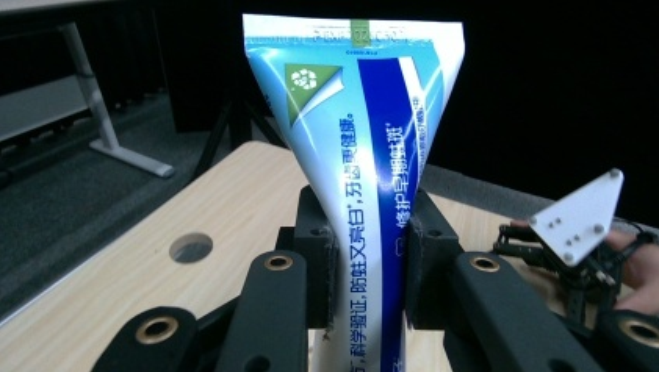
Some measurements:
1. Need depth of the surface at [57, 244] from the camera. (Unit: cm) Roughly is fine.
It's 124 cm away.
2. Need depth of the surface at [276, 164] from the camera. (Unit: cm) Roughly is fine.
It's 55 cm away.
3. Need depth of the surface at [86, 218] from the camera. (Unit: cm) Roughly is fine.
It's 136 cm away.
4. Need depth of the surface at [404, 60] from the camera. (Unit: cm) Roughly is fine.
It's 9 cm away.
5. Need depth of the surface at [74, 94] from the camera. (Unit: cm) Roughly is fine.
It's 153 cm away.
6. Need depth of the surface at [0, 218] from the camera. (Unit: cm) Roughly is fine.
It's 132 cm away.
